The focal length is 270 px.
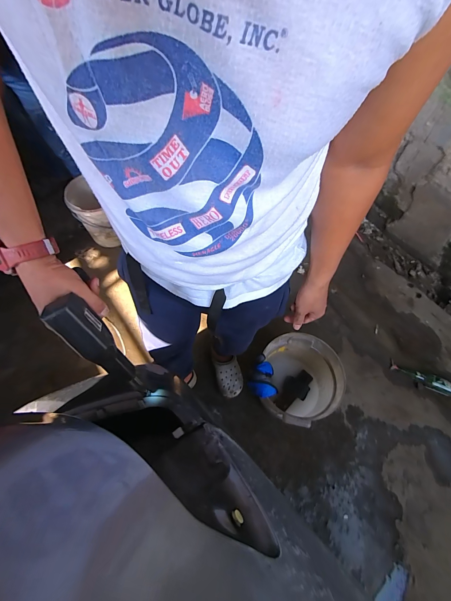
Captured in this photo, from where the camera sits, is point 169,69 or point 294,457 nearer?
point 169,69

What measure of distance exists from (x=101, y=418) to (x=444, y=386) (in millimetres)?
1403

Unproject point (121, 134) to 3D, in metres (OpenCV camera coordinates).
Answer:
(-0.081, -0.129, 0.207)

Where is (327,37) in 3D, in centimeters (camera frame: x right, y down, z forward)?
(6.1, -15.7, 15.9)

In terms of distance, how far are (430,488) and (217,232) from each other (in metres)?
1.33

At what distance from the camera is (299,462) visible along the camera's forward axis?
1.09 metres

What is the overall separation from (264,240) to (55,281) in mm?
293

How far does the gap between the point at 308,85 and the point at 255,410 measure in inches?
48.25

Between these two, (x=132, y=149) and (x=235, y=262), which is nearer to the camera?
(x=132, y=149)

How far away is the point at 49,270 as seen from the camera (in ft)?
1.20

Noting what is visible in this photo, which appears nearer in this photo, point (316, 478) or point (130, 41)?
point (130, 41)

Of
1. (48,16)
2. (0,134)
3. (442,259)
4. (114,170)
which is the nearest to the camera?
(48,16)

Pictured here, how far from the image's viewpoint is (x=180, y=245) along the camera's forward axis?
318mm

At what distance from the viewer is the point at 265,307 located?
0.57 metres

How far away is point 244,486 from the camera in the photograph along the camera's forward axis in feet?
1.07

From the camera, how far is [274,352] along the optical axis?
1132 mm

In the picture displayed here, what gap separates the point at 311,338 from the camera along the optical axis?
3.467 ft

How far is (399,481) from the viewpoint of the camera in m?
1.04

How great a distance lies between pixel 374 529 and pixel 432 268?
1375mm

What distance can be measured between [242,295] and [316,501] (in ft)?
3.27

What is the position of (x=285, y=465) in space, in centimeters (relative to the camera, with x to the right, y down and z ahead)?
(24.6, 67.8, 109.1)

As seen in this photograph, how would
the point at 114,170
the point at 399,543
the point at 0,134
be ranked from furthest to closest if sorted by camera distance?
the point at 399,543 > the point at 0,134 > the point at 114,170

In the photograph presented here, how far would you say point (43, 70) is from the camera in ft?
0.62
